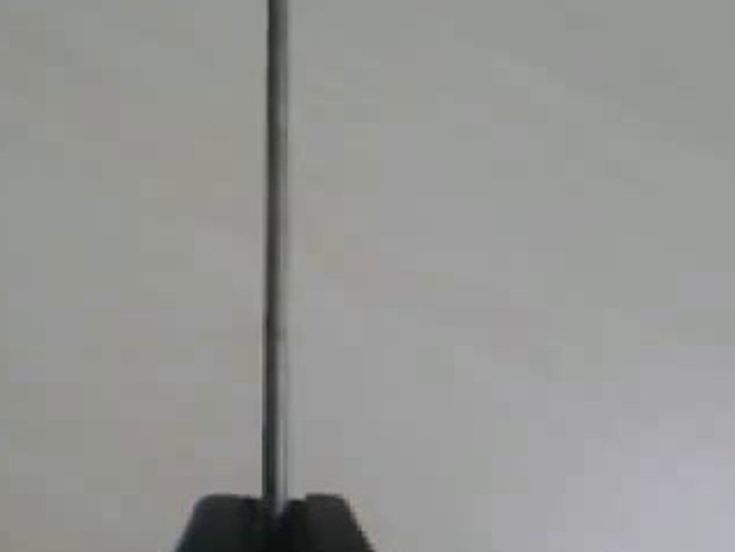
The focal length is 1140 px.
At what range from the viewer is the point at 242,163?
1.007 feet

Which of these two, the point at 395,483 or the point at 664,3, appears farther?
the point at 664,3

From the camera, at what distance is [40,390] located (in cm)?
28.0

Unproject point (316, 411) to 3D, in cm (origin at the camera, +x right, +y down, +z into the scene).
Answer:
(-1.4, 3.7, 31.0)

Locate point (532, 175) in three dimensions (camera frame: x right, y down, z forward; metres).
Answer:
(0.048, -0.030, 0.343)

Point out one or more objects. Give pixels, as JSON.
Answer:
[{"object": "skewer", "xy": [274, 170]}]

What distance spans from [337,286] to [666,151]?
0.385 feet

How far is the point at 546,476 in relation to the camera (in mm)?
338

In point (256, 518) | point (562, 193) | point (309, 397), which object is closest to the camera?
point (256, 518)

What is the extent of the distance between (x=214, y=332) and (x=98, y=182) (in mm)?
50

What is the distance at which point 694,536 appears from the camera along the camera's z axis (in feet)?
1.166

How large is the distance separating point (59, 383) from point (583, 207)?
0.163m

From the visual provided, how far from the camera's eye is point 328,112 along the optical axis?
1.044ft

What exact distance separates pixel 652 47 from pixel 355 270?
4.81 inches

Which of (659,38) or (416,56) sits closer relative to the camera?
(416,56)

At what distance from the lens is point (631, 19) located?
36.0 cm

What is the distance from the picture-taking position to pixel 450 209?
332 mm

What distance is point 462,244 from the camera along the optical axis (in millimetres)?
332
